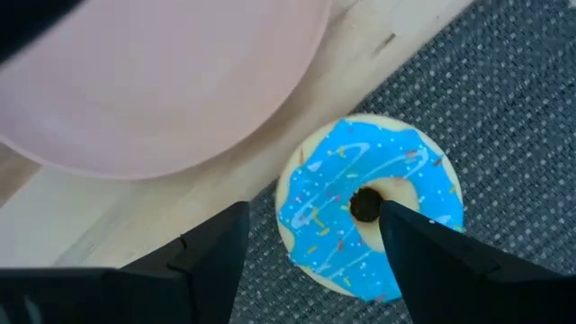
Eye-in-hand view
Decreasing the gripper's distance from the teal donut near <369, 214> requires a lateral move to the right.
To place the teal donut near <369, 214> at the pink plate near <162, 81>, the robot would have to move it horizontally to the left in the image.
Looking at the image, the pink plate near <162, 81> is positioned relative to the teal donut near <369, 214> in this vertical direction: up.
